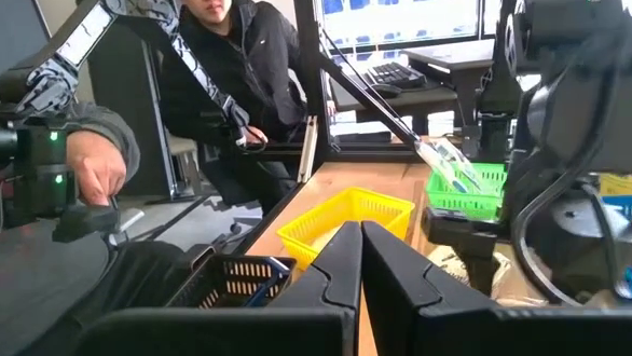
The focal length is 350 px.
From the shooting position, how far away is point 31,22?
1.736m

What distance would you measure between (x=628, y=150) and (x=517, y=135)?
0.089 meters

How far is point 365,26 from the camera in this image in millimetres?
3309

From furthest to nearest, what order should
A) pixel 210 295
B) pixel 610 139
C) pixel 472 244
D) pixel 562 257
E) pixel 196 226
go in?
pixel 196 226, pixel 210 295, pixel 472 244, pixel 562 257, pixel 610 139

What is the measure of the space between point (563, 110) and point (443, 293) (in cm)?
19.2

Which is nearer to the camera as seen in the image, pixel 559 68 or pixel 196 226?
pixel 559 68

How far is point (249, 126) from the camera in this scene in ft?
3.038

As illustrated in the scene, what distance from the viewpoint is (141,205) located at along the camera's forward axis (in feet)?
9.156

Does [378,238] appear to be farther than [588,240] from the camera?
No

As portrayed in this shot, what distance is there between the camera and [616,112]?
18.9 cm

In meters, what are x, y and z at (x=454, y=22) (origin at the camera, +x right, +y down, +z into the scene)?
(1.271, -1.430, 3.128)

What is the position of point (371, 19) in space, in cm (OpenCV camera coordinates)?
(52.8, -149.8, 327.4)

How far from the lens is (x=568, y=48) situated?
0.691 ft

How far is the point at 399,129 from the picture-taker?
717mm

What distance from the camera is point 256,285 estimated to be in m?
0.413

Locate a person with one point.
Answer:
(238, 76)

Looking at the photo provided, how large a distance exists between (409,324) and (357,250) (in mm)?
23

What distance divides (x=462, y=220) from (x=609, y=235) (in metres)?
0.091
